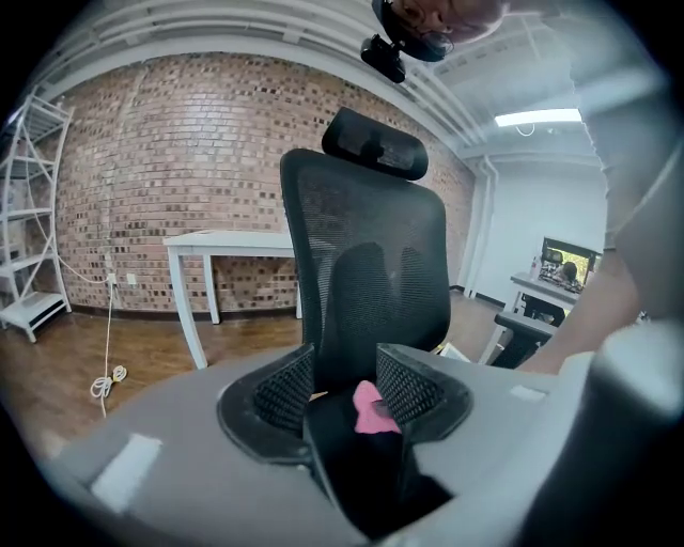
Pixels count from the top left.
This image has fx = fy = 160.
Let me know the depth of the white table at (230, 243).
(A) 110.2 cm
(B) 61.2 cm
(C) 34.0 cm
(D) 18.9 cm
B
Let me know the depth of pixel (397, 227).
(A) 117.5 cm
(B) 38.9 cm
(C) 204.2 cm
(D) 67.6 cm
B
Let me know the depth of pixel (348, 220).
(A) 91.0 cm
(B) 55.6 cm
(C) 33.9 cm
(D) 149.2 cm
C
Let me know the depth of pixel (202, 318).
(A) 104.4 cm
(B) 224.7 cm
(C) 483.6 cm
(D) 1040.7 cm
A
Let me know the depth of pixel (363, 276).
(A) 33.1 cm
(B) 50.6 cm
A
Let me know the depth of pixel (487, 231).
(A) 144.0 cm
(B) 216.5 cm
B
